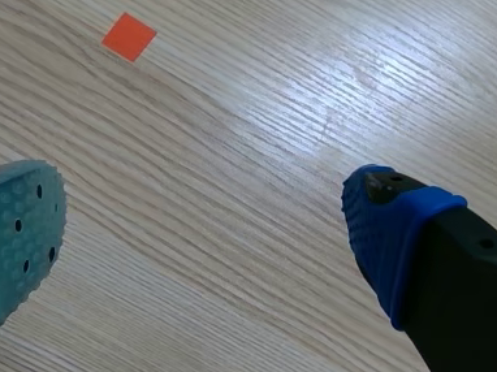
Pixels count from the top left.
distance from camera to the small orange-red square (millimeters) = 256
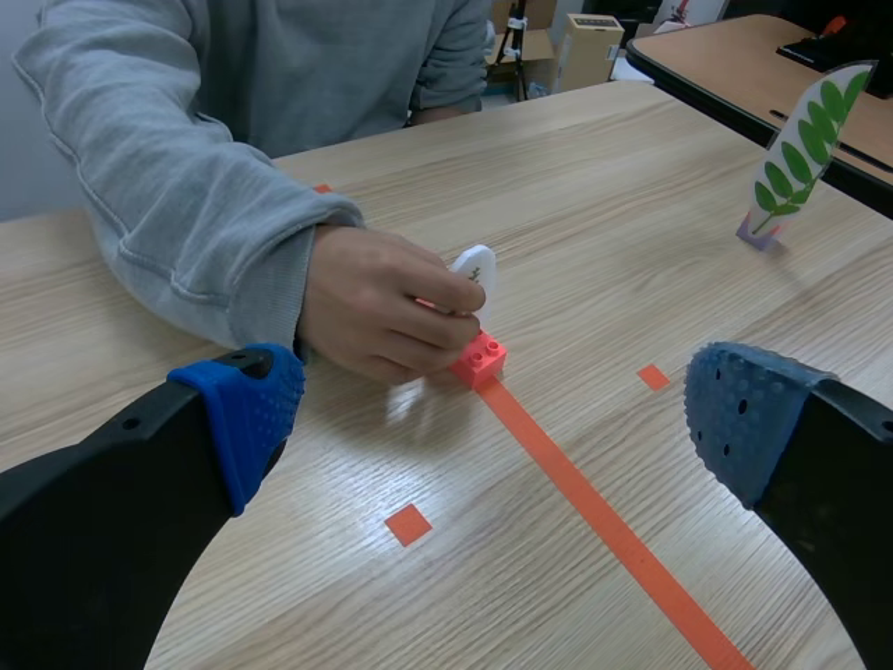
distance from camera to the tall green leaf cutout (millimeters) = 471
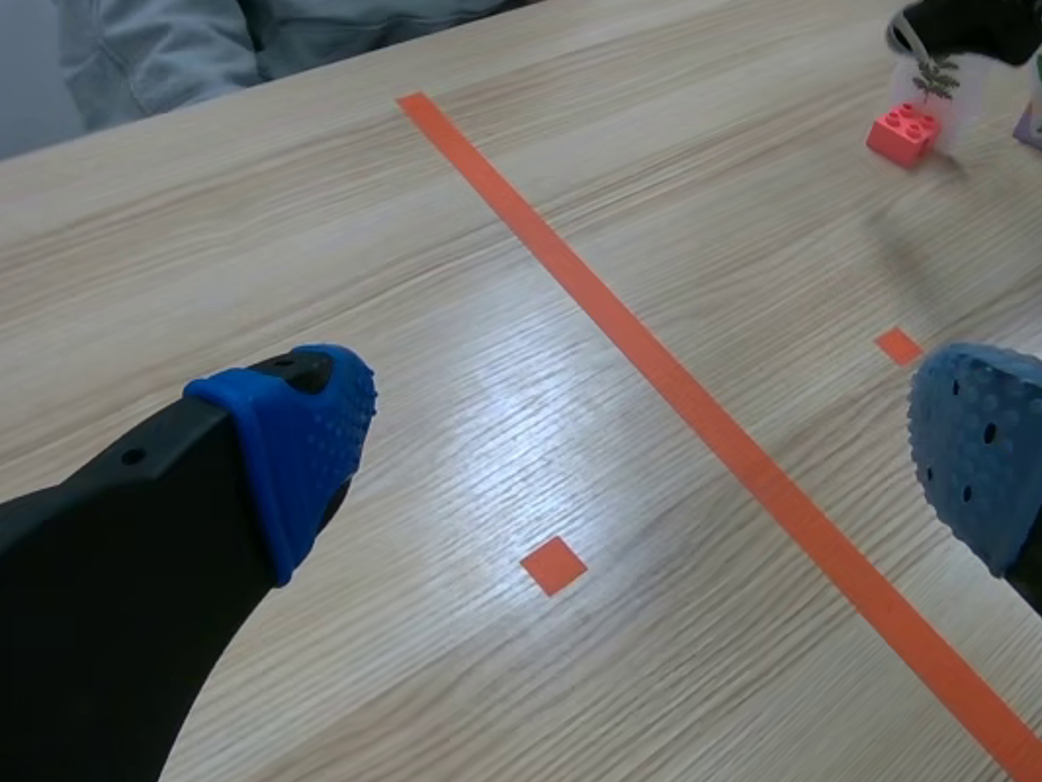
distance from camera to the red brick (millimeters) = 487
